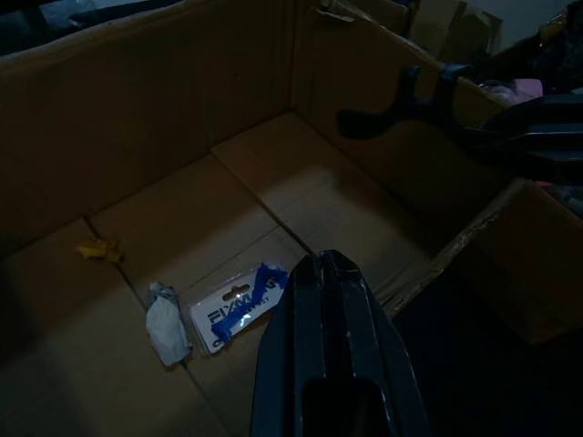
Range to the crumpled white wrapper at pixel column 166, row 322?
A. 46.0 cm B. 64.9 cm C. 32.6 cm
C. 32.6 cm
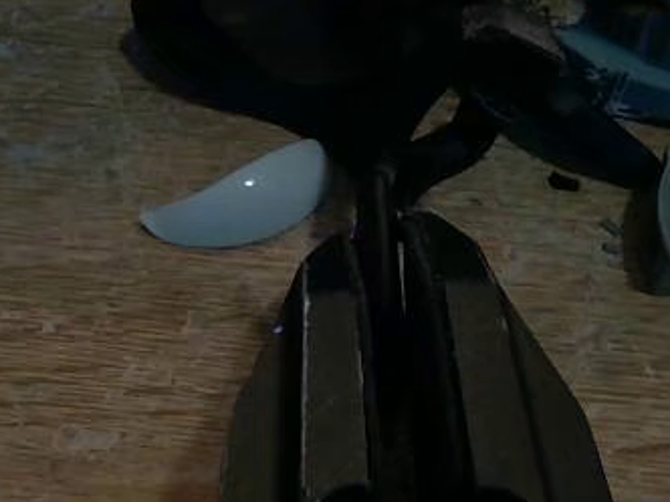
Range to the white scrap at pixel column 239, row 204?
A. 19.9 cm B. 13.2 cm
B. 13.2 cm
